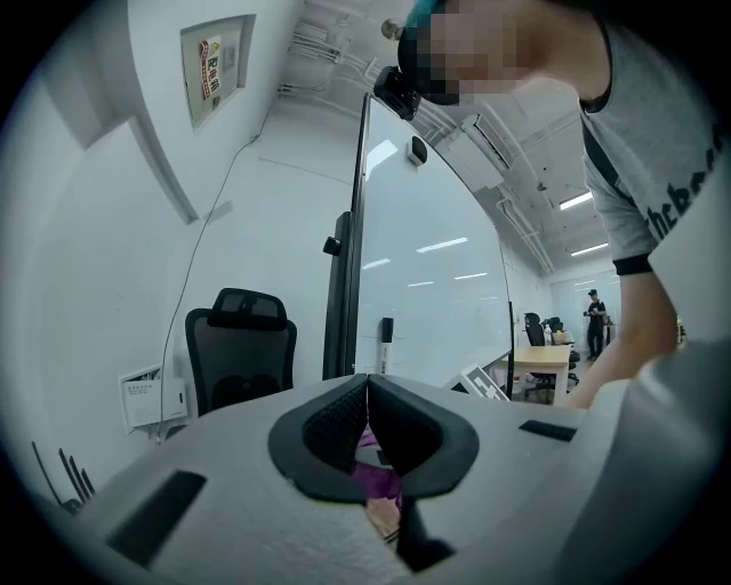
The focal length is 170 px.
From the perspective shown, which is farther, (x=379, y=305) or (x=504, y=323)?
(x=504, y=323)

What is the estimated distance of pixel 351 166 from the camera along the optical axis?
1.426 metres

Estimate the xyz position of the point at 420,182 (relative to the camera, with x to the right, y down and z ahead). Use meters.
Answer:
(0.168, -0.310, 0.446)

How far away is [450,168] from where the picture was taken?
0.687 m

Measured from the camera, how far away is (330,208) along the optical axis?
1.252 metres

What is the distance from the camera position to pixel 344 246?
0.243 m

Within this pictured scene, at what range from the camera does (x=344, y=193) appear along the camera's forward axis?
1.339m

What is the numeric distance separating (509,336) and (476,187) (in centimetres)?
214.1

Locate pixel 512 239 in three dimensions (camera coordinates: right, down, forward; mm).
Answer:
(3400, -1112, 3154)

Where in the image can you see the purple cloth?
(374,470)

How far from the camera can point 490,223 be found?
0.992m

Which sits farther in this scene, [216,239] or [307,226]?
[307,226]

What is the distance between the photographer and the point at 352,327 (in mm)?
236

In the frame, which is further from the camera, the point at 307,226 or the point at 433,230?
the point at 307,226

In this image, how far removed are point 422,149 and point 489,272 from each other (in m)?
0.631

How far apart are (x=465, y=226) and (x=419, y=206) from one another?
13.13 inches

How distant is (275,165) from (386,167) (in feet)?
3.925

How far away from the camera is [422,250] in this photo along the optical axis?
1.240 feet
